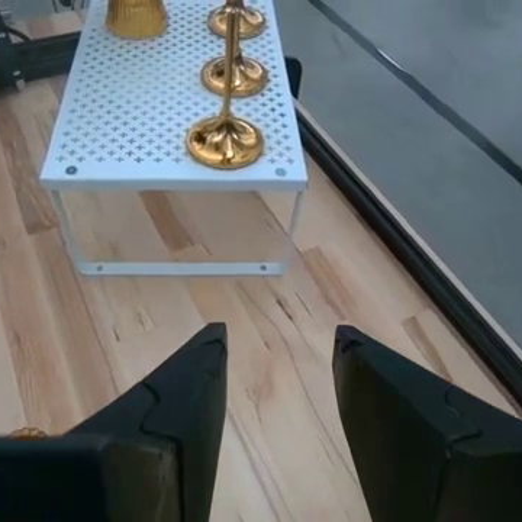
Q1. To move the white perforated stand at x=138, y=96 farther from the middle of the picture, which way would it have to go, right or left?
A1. Left

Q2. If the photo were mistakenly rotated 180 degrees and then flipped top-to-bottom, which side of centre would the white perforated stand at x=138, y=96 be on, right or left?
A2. Right

